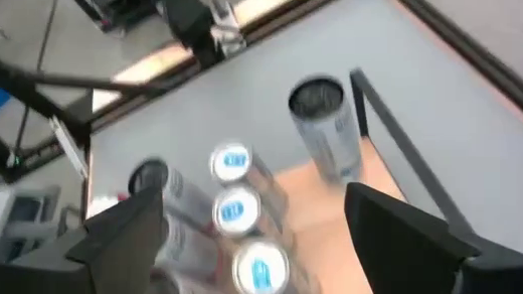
<question>What's the depth to the can at [318, 103]? A rough figure will do. Tell me briefly.</question>
<answer>32cm or so.</answer>
<question>How wide must the gripper open to fit around the can at [318, 103]? A rough figure will do. Tell me briefly.</question>
<answer>About 5cm.</answer>
